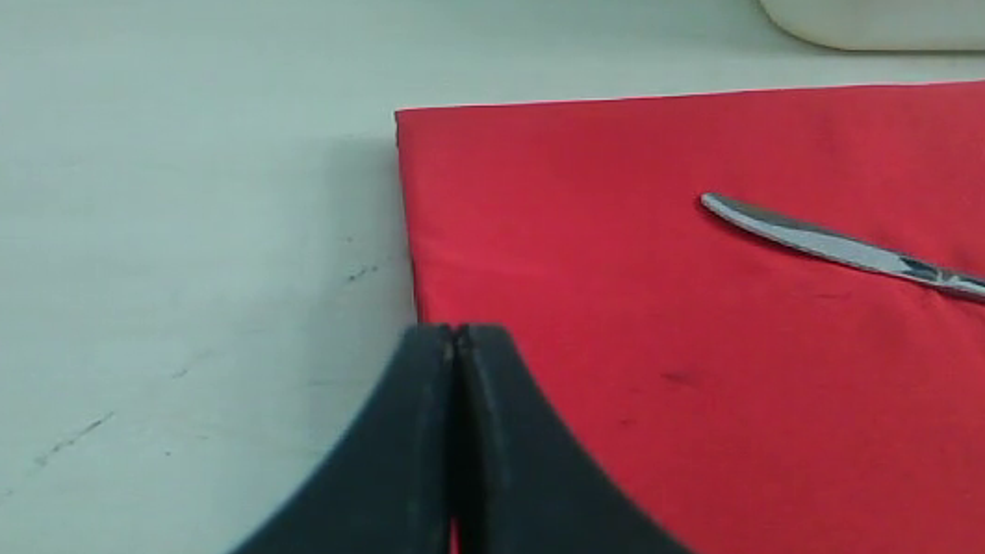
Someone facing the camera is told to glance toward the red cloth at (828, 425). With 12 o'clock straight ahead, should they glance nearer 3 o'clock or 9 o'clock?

9 o'clock

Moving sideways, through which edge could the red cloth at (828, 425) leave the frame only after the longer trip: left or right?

left

